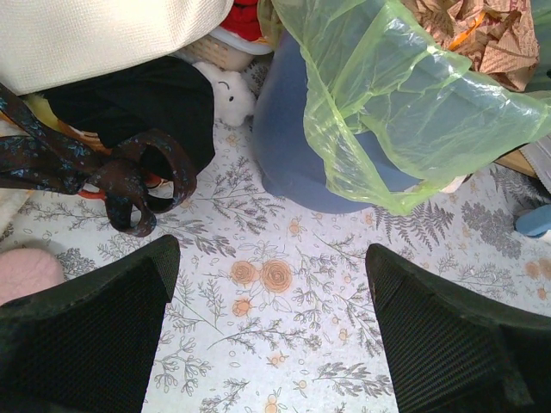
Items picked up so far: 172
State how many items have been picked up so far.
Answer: 172 items
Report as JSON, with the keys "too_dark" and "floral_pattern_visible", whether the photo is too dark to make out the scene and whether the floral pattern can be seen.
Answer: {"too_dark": false, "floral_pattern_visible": true}
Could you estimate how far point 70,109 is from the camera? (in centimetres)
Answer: About 31.8 centimeters.
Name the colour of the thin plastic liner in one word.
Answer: Green
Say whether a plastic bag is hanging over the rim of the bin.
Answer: Yes, a plastic bag is draped over the bin's rim.
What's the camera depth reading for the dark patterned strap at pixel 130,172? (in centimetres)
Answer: Its depth is about 32.0 centimeters.
